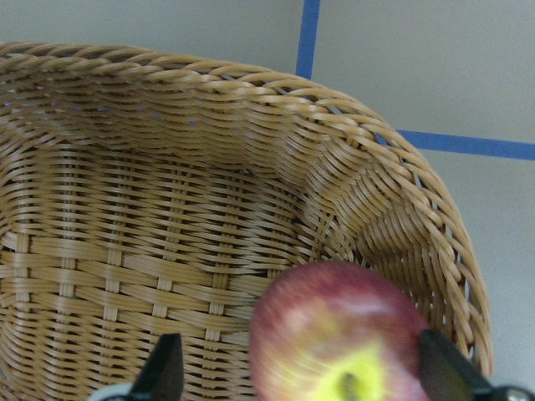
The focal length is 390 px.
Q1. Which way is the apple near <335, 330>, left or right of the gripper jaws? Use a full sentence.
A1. To grasp the apple near <335, 330>, the jaws have to slide right.

